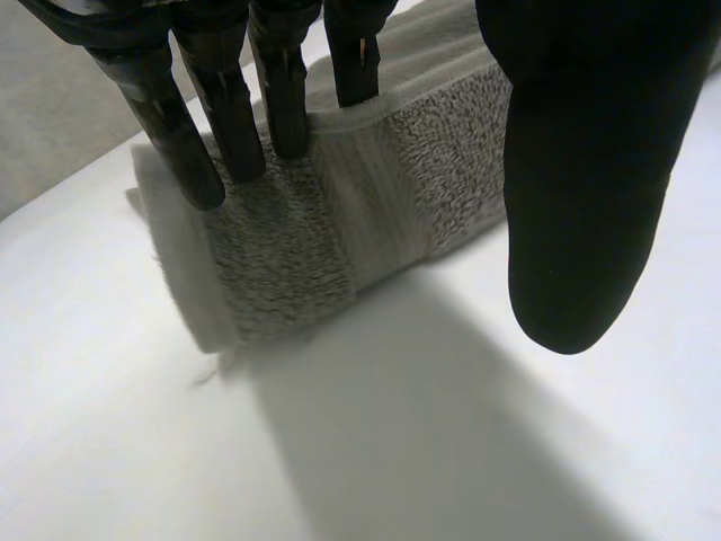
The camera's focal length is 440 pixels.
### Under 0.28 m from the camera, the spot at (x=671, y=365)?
yes

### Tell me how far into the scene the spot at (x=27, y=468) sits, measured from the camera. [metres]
About 0.217 m from the camera.

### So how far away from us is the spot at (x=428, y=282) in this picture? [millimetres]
The camera is 184 mm from the spot at (x=428, y=282).

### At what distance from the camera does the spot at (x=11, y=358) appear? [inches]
It's roughly 12.1 in from the lens.

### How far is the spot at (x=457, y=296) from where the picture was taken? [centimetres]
17.4 cm from the camera.

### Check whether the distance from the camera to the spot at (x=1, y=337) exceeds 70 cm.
no

